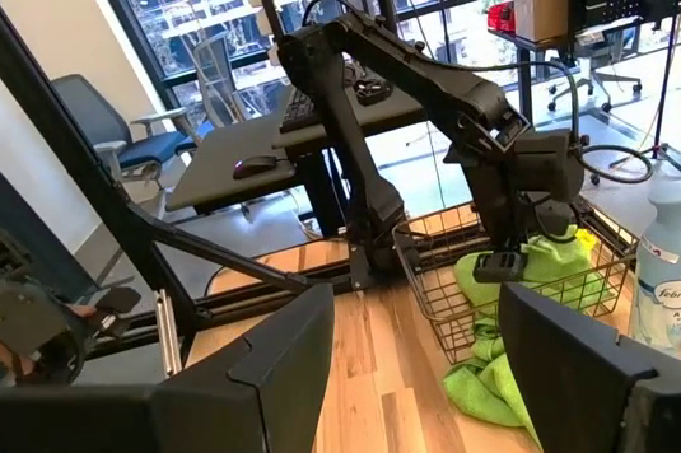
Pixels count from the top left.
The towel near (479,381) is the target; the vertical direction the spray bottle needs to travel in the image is down.
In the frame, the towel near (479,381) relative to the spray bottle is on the left.
